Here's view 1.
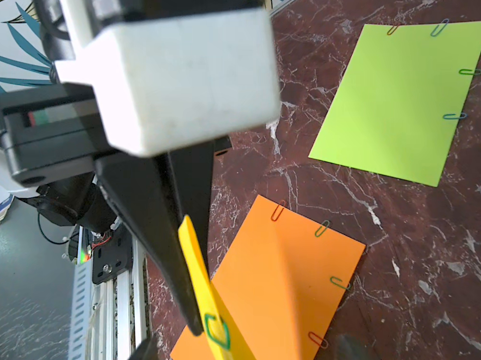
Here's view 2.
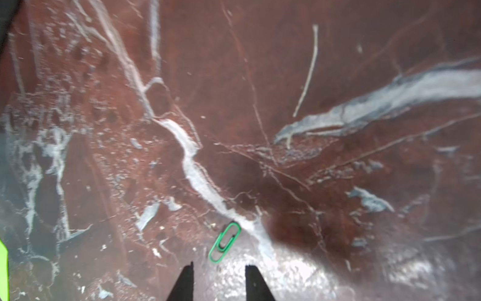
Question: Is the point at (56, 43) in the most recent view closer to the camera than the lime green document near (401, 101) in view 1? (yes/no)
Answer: yes

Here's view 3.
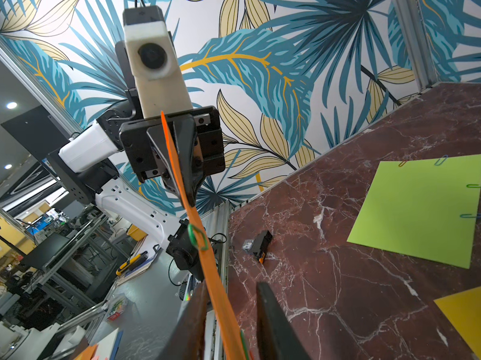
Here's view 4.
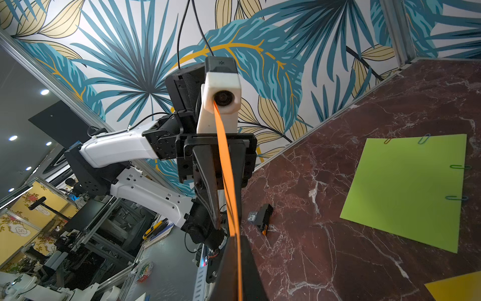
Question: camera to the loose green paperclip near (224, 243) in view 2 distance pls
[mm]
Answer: around 120 mm

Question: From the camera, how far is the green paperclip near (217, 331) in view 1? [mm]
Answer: around 117 mm

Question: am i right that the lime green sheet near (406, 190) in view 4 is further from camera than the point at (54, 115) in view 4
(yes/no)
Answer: no

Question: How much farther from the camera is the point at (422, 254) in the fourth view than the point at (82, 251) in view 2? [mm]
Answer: 57 mm

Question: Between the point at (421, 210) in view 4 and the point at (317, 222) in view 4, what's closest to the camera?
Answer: the point at (421, 210) in view 4

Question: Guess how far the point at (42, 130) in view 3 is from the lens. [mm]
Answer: around 715 mm

